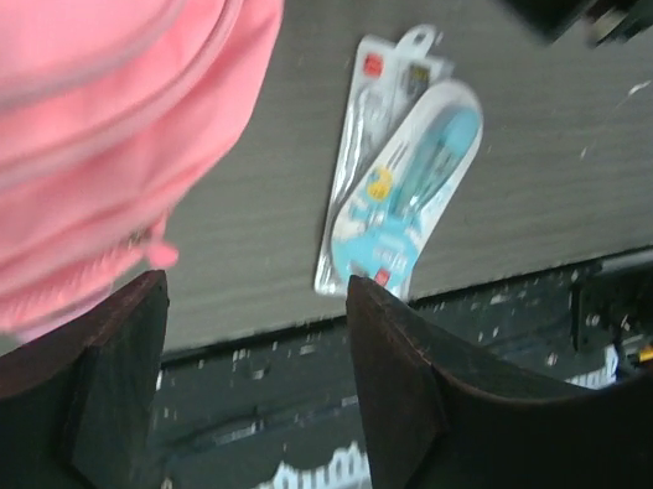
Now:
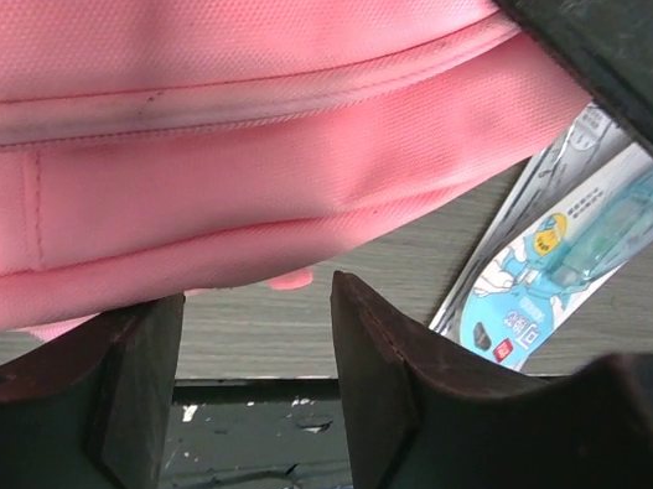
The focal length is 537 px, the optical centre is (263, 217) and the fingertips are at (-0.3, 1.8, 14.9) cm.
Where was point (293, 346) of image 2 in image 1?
[216, 315]
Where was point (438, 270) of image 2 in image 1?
[306, 233]
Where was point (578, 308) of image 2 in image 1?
[433, 232]
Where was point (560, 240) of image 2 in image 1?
[390, 187]
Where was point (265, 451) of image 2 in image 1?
[228, 399]
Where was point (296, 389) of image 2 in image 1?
[233, 347]
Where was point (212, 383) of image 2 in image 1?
[171, 357]
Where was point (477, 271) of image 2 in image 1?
[331, 226]
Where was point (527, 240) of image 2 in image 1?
[362, 194]
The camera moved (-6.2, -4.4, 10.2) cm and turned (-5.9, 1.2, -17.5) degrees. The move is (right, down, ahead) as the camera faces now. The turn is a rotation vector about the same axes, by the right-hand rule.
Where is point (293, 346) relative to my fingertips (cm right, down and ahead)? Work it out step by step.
Same point in image 1: (216, 315)
Lens distortion: small
Without the rotation = (216, 315) rotated by (5.9, -1.2, 17.5) degrees = (187, 240)
Shift in x = 187 - 293 = -106 px
Pixels from centre = 187 - 263 = -76 px
Depth = (focal length × move right - pixels from centre × move ahead) / shift = (537 × (-6.2) - (-76) × 10.2) / (-106) = (-3329.4 - (-775.2)) / (-106) = -2554.2 / (-106) = 24.1 cm
Right of the camera = (x - centre x) × depth / focal length = (293 - 263) × 24.1 / 537 = 1.3 cm
Down from the camera = (y - centre y) × depth / focal length = (346 - 217) × 24.1 / 537 = 5.8 cm
From the fingertips = (right, down, depth) - fingertips = (1.3, 5.8, 24.1) - (-0.3, 1.8, 14.9) = (1.6, 4.0, 9.2) cm
Would closing now pinch that exact spot? no
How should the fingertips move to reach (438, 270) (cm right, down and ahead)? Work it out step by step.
Same point in image 1: (306, 233)
Lens distortion: small
Without the rotation = (306, 233) rotated by (5.9, -1.2, 17.5) degrees = (296, 189)
Shift in x = 296 - 438 = -142 px
Pixels from centre = 296 - 263 = 33 px
Depth = (focal length × move right - pixels from centre × move ahead) / shift = (537 × (-6.2) - 33 × 10.2) / (-142) = (-3329.4 - 336.6) / (-142) = -3666 / (-142) = 25.8 cm
Right of the camera = (x - centre x) × depth / focal length = (438 - 263) × 25.8 / 537 = 8.4 cm
Down from the camera = (y - centre y) × depth / focal length = (270 - 217) × 25.8 / 537 = 2.5 cm
From the fingertips = (right, down, depth) - fingertips = (8.4, 2.5, 25.8) - (-0.3, 1.8, 14.9) = (8.7, 0.7, 10.9) cm
Would closing now pinch that exact spot? no
